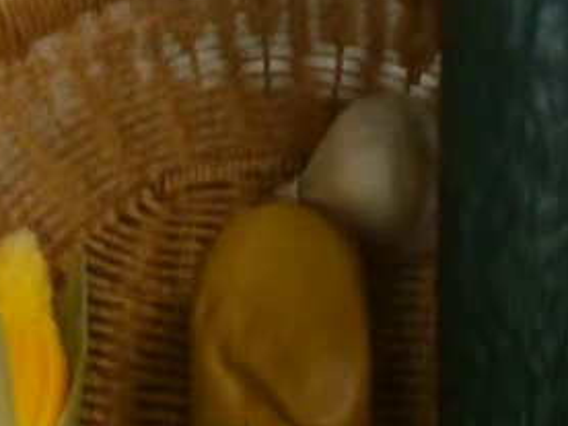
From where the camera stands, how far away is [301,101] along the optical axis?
15.21 inches

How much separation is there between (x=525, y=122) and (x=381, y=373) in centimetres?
9.5

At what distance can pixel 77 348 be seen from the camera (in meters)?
0.348

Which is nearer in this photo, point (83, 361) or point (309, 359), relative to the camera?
point (309, 359)

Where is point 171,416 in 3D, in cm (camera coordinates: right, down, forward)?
(-3.2, 5.9, 35.7)

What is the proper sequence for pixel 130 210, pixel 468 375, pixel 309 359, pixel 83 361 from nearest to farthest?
pixel 468 375
pixel 309 359
pixel 83 361
pixel 130 210

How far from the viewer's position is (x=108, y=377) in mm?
365

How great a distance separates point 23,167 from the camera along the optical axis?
381 mm

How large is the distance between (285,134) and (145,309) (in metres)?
0.070

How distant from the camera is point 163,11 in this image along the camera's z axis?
0.370 metres

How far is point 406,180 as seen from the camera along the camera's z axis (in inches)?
13.07

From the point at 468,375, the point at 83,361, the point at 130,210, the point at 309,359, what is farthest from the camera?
the point at 130,210

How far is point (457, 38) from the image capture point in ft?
0.975

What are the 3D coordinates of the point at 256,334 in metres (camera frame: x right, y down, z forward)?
(-0.007, 0.030, 0.307)

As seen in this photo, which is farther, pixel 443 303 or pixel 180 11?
pixel 180 11

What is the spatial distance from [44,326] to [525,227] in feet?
0.455

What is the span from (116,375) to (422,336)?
3.57 inches

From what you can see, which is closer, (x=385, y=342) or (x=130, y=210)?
(x=385, y=342)

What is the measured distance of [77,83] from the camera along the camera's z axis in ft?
1.240

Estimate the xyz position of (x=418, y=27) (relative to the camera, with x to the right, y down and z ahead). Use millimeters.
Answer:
(39, -53, 359)

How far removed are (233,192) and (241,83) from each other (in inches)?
1.34

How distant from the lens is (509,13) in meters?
0.290

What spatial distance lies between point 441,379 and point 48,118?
0.158 meters
